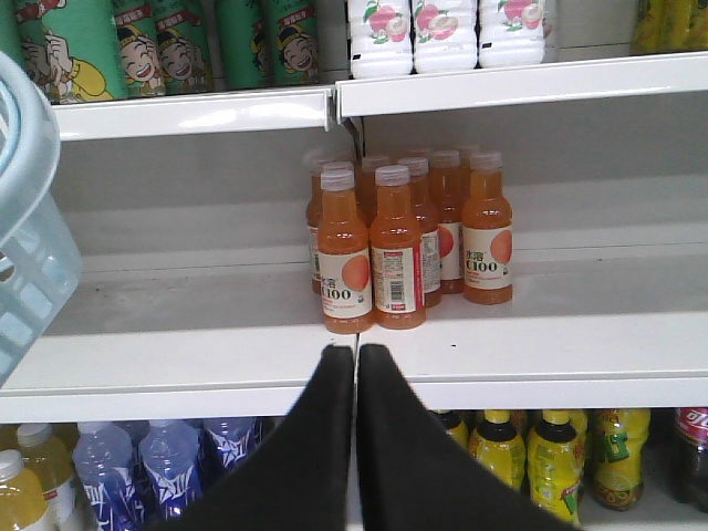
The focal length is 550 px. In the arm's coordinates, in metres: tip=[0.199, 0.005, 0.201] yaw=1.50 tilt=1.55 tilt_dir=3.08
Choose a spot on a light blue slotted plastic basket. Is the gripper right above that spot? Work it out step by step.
Light blue slotted plastic basket: at (40, 259)
Spot straight below the gripper: below the picture
Offset right in the picture ≈ -0.132 m
Offset up in the picture ≈ 0.115 m
Picture right, in the arm's axes = (cos(yaw), sin(yaw)) = (cos(1.50), sin(1.50)) = (0.071, 0.997)
Picture up, in the arm's axes = (-sin(yaw), cos(yaw)) = (-0.997, 0.071)
Move = offset right × picture right + offset up × picture up = -0.132 × (0.071, 0.997) + 0.115 × (-0.997, 0.071) = (-0.124, -0.123) m
Target = tip + move = (0.199, 0.005) + (-0.124, -0.123) = (0.075, -0.118) m
Length of the move = √((-0.124)² + (-0.123)²) = 0.175 m
Lined up (within 0.02 m)? 0.175 ≥ 0.02, so no
